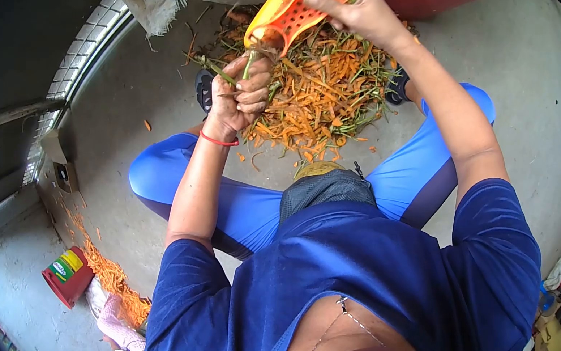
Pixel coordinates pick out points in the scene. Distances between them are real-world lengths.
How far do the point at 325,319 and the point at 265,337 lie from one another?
0.180 ft

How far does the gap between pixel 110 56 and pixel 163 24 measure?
696 millimetres

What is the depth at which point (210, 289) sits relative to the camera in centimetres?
21.2

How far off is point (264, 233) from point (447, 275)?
0.36m

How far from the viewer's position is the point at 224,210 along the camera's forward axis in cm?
42.6

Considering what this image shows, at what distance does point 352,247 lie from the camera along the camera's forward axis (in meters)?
0.22

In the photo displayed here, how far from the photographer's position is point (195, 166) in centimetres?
32.9

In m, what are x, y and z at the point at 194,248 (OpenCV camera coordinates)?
(-0.120, 0.101, 0.280)

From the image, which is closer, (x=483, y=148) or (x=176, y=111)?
(x=483, y=148)

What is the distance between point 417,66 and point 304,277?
27.5 cm

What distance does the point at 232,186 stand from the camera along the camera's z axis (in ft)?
1.48

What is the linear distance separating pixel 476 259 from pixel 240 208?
0.41 metres

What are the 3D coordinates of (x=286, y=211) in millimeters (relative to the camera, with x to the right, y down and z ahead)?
(13, 74, 452)

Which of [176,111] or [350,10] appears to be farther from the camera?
[176,111]

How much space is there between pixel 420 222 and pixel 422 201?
6.2 centimetres

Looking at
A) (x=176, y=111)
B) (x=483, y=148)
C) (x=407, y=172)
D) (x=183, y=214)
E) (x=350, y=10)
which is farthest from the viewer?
(x=176, y=111)

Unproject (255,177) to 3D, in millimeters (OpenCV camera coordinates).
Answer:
(-101, 7, 890)

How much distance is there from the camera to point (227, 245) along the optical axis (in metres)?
0.43

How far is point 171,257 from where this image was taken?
0.851ft

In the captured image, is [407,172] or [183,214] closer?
[183,214]

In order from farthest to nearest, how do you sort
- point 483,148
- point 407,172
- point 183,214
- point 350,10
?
point 407,172, point 183,214, point 483,148, point 350,10

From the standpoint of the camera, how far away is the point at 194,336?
0.15 meters

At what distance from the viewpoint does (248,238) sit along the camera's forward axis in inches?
17.06
